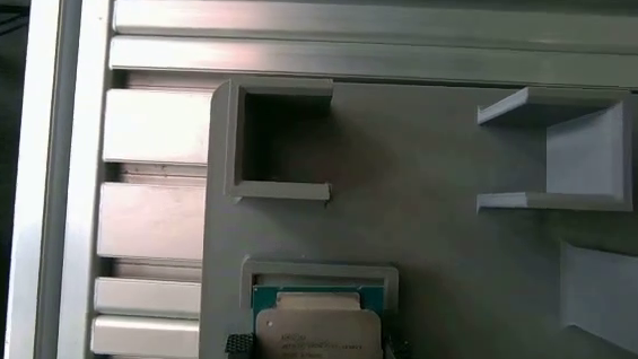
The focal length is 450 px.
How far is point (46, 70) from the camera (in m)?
0.191
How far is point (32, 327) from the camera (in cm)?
18.6
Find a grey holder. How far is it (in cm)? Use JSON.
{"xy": [583, 123], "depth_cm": 15.5}
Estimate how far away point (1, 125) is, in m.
1.073
